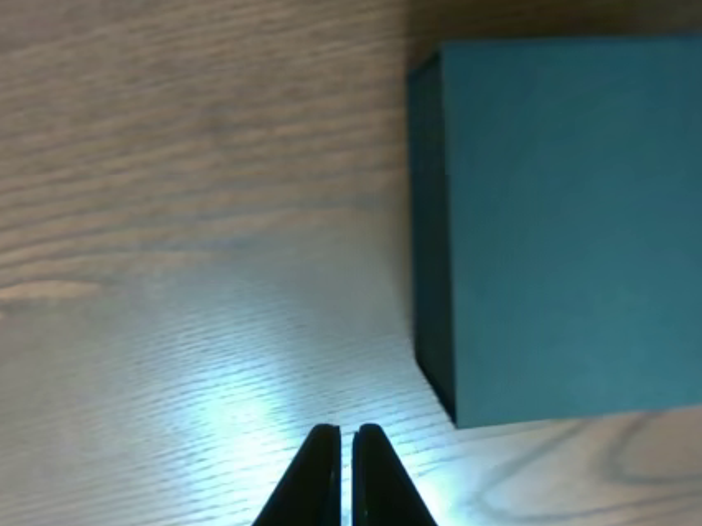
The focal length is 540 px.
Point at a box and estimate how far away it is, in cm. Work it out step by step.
Pixel: (630, 162)
Opposite edges: (629, 38), (644, 409)
Apparent size = √((644 - 629)² + (409 - 38)²) = 371 px
Physical size ≈ 18.1 cm
Depth = focal length × physical size / apparent size = 540 × 18.1 / 371 = 26.3 cm
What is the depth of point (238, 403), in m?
0.342
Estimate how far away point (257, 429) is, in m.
0.346
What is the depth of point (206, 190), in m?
0.318
